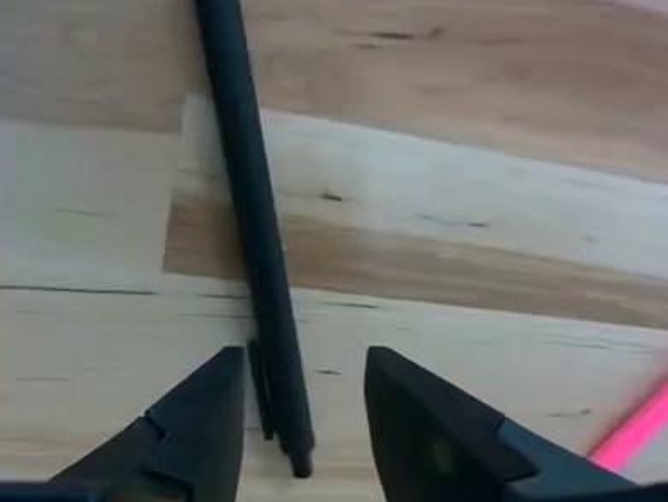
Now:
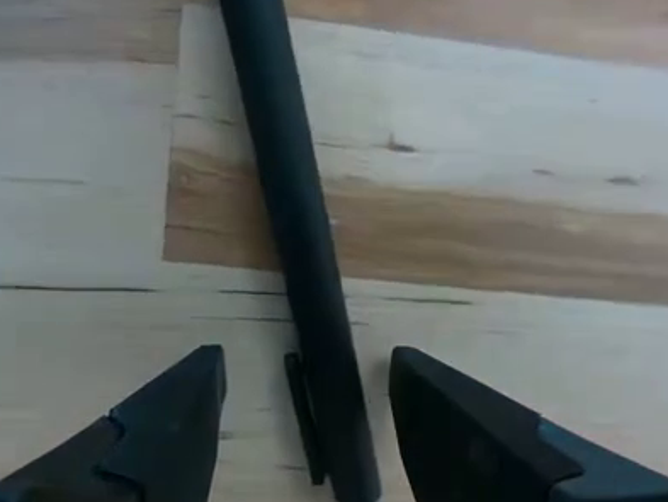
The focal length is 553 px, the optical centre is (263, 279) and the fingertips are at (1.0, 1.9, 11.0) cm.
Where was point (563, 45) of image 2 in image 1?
[440, 133]
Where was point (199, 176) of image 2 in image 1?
[191, 212]
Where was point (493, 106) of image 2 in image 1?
[393, 172]
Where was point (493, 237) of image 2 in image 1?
[393, 261]
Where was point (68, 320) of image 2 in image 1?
[89, 314]
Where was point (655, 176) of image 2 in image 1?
[501, 222]
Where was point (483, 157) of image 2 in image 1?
[386, 206]
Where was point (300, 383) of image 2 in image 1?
[258, 365]
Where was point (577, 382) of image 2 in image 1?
[453, 364]
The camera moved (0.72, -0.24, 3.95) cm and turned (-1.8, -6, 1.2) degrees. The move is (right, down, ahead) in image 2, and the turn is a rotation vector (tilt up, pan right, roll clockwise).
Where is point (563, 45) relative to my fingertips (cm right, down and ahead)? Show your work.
Match in image 1: (440, 133)
Lens distortion: small
Corrected for the turn = (440, 133) rotated by (1.8, 6, -1.2) degrees = (505, 103)
Shift in x = 505 − 563 = -58 px
Pixels from centre = 505 − 263 = 242 px
Depth = (focal length × move right − pixels from centre × move ahead) / shift = (553 × 0.72 − 242 × 3.95) / (-58) = (398.16 − 955.9) / (-58) = -557.74 / (-58) = 9.6 cm
Right of the camera = (x − centre x) × depth / focal length = (563 − 263) × 9.6 / 553 = 5.2 cm
Down from the camera = (y − centre y) × depth / focal length = (45 − 279) × 9.6 / 553 = -4.1 cm
From the fingertips = (right, down, depth) − fingertips = (5.2, -4.1, 9.6) − (1.0, 1.9, 11.0) = (4.2, -6.0, -1.4) cm
Is that point where the fingertips would close? no
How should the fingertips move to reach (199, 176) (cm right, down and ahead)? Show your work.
Match in image 1: (191, 212)
Lens distortion: small
Corrected for the turn = (191, 212) rotated by (1.8, 6, -1.2) degrees = (248, 196)
Shift in x = 248 − 199 = 49 px
Pixels from centre = 248 − 263 = -15 px
Depth = (focal length × move right − pixels from centre × move ahead) / shift = (553 × 0.72 − (-15) × 3.95) / 49 = (398.16 − (-59.25)) / 49 = 457.41 / 49 = 9.3 cm
Right of the camera = (x − centre x) × depth / focal length = (199 − 263) × 9.3 / 553 = -1.1 cm
Down from the camera = (y − centre y) × depth / focal length = (176 − 279) × 9.3 / 553 = -1.7 cm
From the fingertips = (right, down, depth) − fingertips = (-1.1, -1.7, 9.3) − (1.0, 1.9, 11.0) = (-2.1, -3.6, -1.7) cm
Is that point where the fingertips would close? no
